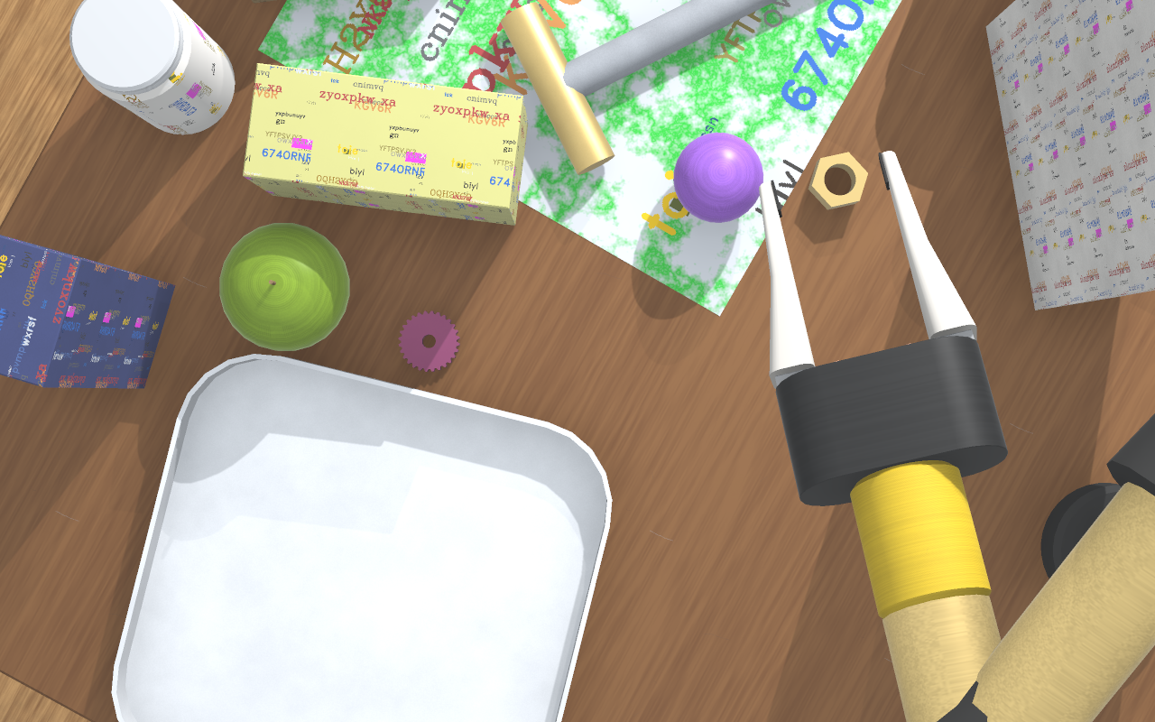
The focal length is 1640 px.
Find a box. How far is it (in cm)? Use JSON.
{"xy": [76, 319], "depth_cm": 88.4}
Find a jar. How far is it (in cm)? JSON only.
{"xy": [152, 62], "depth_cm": 92.3}
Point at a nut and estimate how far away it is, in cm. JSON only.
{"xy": [851, 169], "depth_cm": 105.2}
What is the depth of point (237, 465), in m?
1.061
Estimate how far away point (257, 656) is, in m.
1.058
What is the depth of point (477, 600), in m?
1.059
